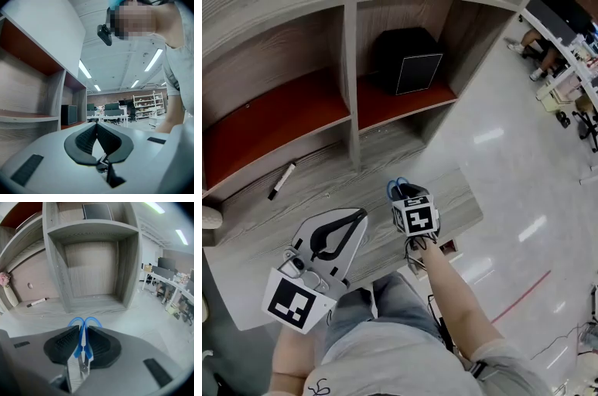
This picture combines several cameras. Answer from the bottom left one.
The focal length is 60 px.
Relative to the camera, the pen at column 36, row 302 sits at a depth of 9.3 in.
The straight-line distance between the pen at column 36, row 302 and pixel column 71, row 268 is 11.9 in.
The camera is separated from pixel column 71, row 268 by 9.0 in.
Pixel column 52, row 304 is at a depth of 9.6 in.
